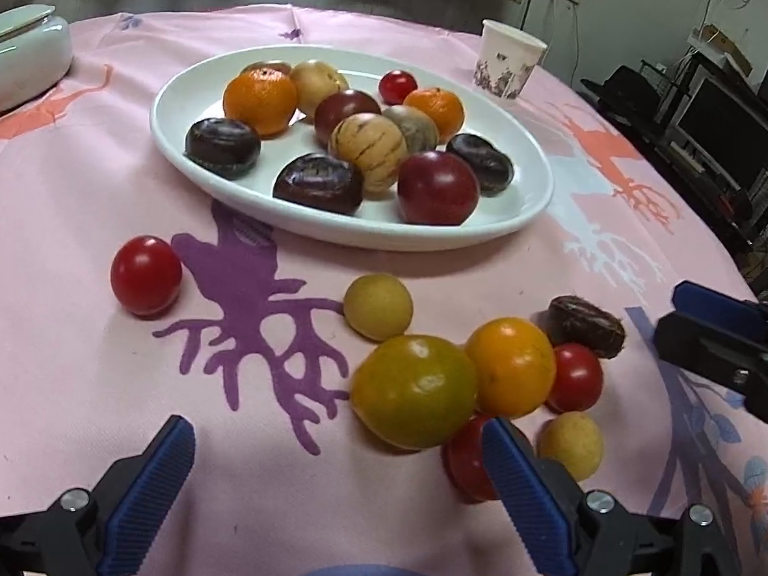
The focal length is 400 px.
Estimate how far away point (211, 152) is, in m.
0.18
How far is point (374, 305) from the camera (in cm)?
14.7
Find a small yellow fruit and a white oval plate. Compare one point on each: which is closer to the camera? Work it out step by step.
Small yellow fruit: at (377, 303), depth ≈ 14.7 cm
White oval plate: at (190, 97), depth ≈ 22.5 cm
Compare the depths: 14.7 < 22.5
Closer: small yellow fruit
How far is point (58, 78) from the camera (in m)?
0.27
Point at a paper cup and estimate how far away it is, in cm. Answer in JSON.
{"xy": [511, 53], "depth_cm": 31.0}
